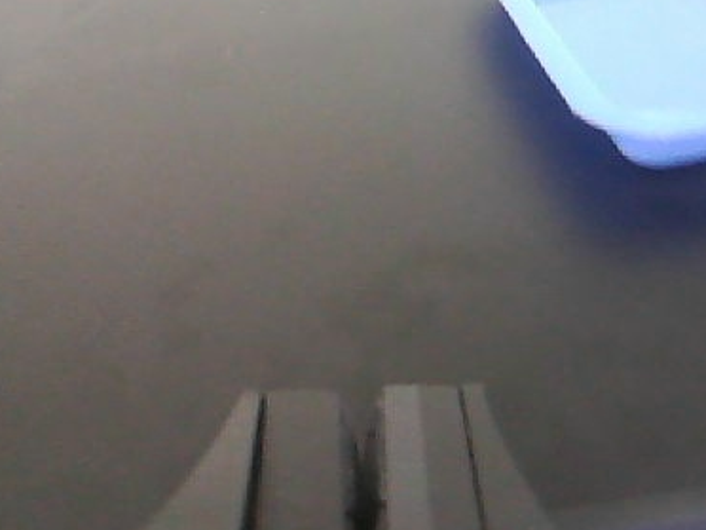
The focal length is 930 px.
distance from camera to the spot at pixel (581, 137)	0.39 metres
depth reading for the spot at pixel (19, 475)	0.29 metres
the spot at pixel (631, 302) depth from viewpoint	0.31 metres
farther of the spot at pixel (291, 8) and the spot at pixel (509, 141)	the spot at pixel (291, 8)
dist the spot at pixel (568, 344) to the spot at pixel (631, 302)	0.03 metres
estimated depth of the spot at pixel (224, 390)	0.31 metres
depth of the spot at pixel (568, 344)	0.30 metres
